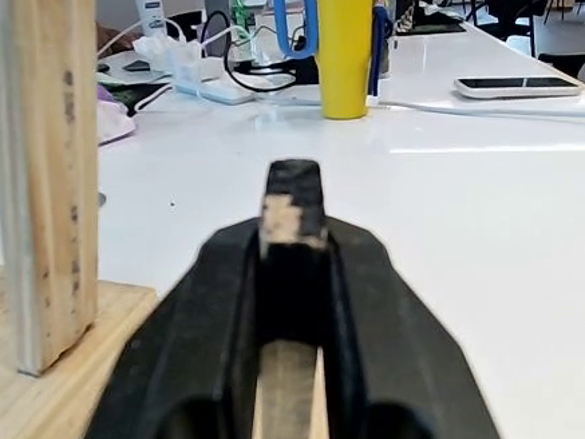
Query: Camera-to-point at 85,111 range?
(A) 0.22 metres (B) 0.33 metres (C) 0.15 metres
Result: C
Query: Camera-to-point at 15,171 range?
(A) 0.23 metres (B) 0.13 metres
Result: B
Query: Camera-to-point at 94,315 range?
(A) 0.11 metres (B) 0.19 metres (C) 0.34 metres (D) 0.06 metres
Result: B
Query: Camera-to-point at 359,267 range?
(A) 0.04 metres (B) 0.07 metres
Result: B
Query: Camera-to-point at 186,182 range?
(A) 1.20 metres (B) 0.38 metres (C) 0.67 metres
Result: B
